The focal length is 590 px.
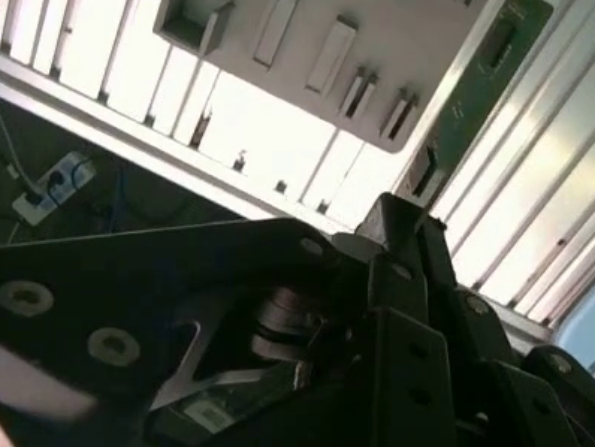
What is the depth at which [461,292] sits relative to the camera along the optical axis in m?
0.13

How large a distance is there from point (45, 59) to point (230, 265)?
0.45 m

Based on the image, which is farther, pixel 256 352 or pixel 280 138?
pixel 280 138

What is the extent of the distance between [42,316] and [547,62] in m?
0.44

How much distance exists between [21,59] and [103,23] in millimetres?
76

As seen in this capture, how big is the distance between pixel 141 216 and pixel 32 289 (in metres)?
1.46

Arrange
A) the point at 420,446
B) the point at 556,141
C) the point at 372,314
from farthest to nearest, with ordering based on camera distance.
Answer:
the point at 556,141 > the point at 372,314 > the point at 420,446

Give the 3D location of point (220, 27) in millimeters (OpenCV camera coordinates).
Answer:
(-53, -137, 436)

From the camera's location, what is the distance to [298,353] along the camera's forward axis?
113mm

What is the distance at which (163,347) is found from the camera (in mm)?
79

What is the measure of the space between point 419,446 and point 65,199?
1524mm

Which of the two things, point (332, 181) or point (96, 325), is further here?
point (332, 181)

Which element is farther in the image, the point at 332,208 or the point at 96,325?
the point at 332,208

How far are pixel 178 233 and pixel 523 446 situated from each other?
0.07 metres

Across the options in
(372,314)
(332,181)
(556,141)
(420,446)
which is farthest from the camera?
(332,181)

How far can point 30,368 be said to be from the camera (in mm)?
70

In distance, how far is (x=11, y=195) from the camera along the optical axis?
4.988ft

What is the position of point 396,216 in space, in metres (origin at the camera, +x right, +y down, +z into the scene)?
(0.026, -0.002, 0.152)

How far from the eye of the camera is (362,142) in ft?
1.59

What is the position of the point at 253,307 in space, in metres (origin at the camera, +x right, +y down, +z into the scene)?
(-0.008, 0.015, 0.110)

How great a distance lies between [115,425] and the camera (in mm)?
72

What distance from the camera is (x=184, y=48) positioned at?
0.43 metres

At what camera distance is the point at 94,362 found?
7.3cm
